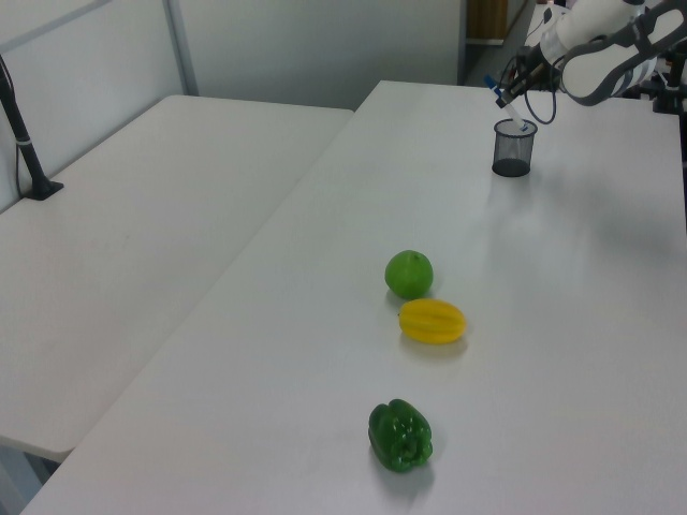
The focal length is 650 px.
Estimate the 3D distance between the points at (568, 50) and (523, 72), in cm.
13.1
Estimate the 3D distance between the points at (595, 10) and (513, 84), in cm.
24.9
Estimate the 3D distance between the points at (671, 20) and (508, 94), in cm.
38.6
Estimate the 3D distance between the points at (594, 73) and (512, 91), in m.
0.244
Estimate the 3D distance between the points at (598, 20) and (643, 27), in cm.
13.2
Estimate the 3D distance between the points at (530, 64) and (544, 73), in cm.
3.2
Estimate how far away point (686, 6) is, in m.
0.926
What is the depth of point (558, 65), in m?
1.202
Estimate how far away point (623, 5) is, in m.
1.061
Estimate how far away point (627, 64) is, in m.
1.013
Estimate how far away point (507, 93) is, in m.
1.302
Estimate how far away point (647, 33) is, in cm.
97.4
